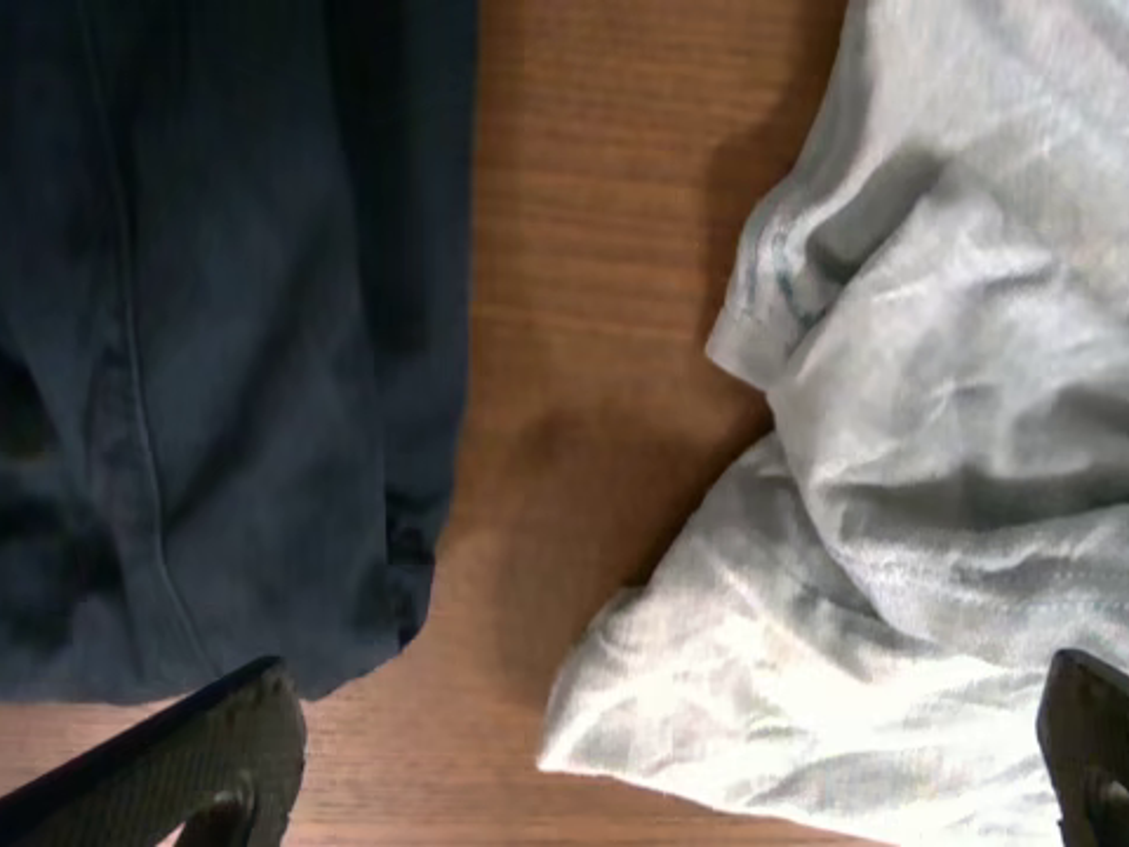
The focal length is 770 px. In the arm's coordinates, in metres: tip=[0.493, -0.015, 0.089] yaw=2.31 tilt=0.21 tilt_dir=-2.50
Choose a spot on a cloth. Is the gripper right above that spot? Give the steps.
Cloth: pixel (1076, 328)
Where the gripper would land: (666, 467)
Error right in the image ≈ 0.094 m
Error up in the image ≈ 0.036 m
Image right, in the arm's axes = (cos(yaw), sin(yaw)) = (cos(2.31), sin(2.31)) = (-0.674, 0.739)
Image up, in the arm's axes = (-sin(yaw), cos(yaw)) = (-0.739, -0.674)
Move = error right × image right + error up × image up = 0.094 × (-0.674, 0.739) + 0.036 × (-0.739, -0.674) = (-0.090, 0.045) m
Target = tip + move = (0.493, -0.015) + (-0.090, 0.045) = (0.403, 0.030) m
Distance to move = √((-0.090)² + 0.045²) = 0.101 m
Lined up (within 0.02 m)? 0.101 ≥ 0.02, so no
